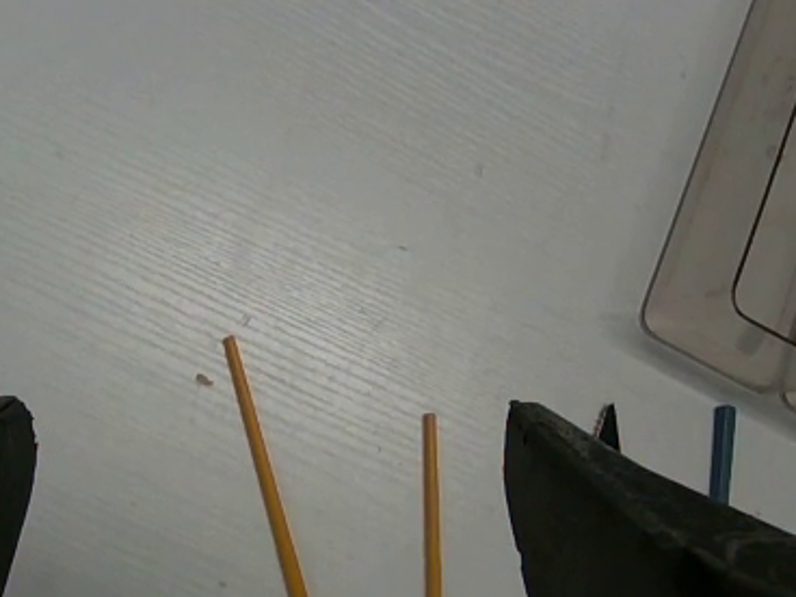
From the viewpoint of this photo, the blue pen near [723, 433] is 0.38 metres away.
